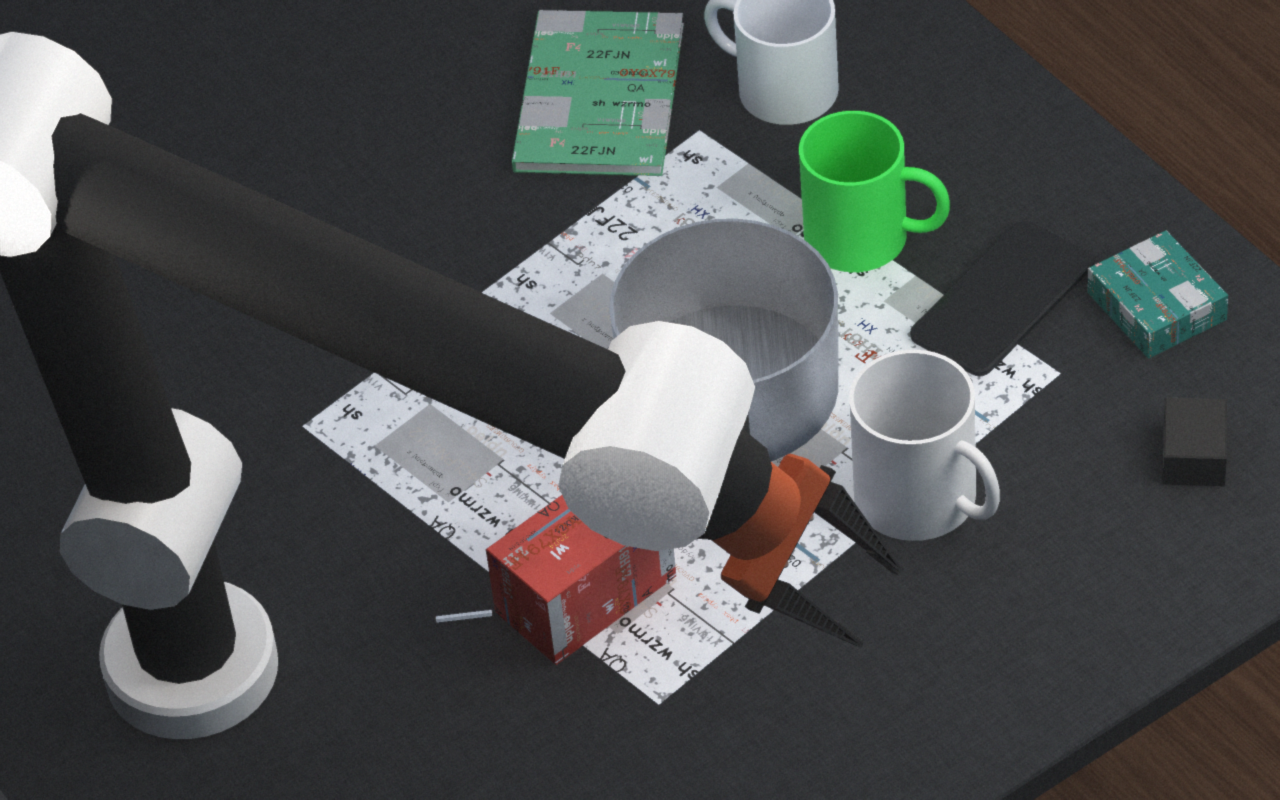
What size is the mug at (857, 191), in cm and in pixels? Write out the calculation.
Actual size ≈ 11.9 cm
Opposite edges: (806, 130), (902, 246)
Size in the image = sqrt((902 - 806)^2 + (246 - 130)^2) = 151 px
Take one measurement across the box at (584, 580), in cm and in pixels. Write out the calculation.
Actual size ≈ 9.9 cm
Opposite edges: (535, 513), (614, 621)
Size in the image = sqrt((614 - 535)^2 + (621 - 513)^2) = 134 px
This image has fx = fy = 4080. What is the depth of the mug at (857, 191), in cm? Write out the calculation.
Distance from the camera = focal length * actual size / size in the image = 4080 * 11.9 / 151 = 321.5 cm
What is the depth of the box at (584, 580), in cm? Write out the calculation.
Distance from the camera = focal length * actual size / size in the image = 4080 * 9.9 / 134 = 301.4 cm
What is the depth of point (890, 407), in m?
3.000
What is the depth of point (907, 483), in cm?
293.5
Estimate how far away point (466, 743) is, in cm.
289.1
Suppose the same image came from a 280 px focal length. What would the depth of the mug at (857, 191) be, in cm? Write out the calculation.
Distance from the camera = focal length * actual size / size in the image = 280 * 11.9 / 151 = 22.1 cm
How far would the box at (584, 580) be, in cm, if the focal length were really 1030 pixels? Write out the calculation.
Distance from the camera = focal length * actual size / size in the image = 1030 * 9.9 / 134 = 76.1 cm
